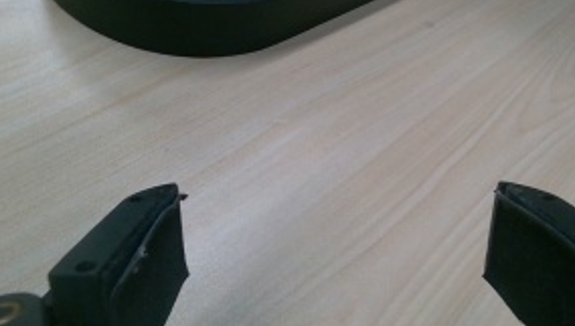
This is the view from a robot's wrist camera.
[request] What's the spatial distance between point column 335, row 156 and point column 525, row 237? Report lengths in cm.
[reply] 11.1 cm
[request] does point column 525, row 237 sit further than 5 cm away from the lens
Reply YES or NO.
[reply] YES
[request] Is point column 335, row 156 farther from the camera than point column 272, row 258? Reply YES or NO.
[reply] YES
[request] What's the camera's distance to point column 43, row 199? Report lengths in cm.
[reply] 15.3 cm
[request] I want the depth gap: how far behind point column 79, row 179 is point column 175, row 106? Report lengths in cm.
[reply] 2.7 cm
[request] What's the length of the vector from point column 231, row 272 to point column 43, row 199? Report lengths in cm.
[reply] 7.0 cm
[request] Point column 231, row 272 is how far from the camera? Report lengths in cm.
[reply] 15.2 cm
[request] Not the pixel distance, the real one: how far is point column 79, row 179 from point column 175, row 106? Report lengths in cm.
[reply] 4.9 cm
